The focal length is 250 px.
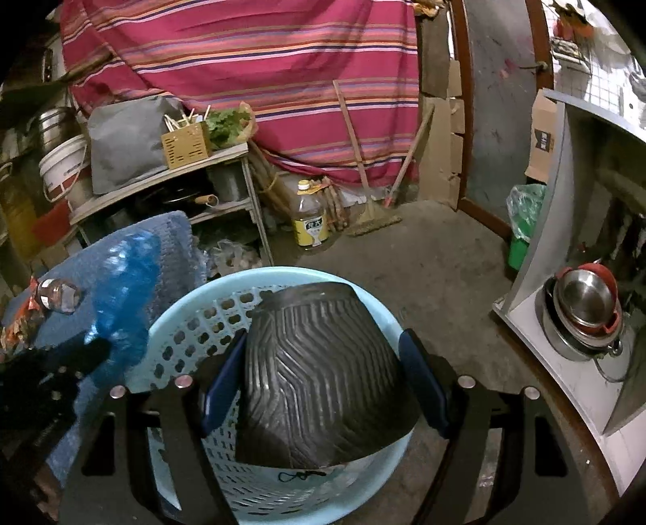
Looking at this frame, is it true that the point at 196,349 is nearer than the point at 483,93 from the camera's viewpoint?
Yes

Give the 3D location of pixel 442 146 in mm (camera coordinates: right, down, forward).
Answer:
(719, -721, 1267)

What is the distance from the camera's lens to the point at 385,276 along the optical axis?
1004 mm

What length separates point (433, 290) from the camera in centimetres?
90.6

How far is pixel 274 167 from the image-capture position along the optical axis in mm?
1146

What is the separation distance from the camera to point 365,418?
77 millimetres

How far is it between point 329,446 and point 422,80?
1629 millimetres

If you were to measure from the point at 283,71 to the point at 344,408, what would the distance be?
1.259 metres

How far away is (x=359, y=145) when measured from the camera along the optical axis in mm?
1213

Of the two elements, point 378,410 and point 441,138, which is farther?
point 441,138

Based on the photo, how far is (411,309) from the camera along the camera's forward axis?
2.794ft

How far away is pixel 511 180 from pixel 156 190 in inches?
64.32

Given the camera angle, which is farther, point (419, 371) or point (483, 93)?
point (483, 93)

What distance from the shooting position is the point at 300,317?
0.348 feet

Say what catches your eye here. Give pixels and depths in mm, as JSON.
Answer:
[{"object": "ribbed black cup", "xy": [318, 380], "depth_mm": 86}]

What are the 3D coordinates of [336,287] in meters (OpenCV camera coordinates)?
(0.006, 0.011, 0.119)

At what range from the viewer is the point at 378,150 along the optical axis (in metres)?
1.257

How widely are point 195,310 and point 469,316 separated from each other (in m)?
0.870
